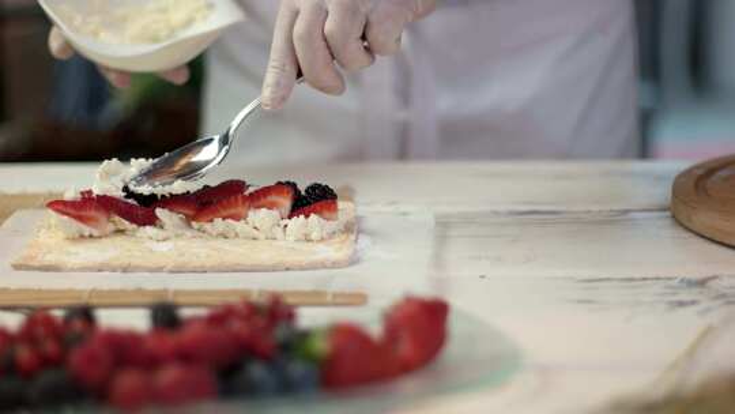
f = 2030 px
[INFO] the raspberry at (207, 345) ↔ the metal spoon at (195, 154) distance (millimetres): 407
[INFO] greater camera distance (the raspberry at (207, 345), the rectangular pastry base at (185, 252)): rectangular pastry base
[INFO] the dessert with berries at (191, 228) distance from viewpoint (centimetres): 126
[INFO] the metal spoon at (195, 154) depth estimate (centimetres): 132
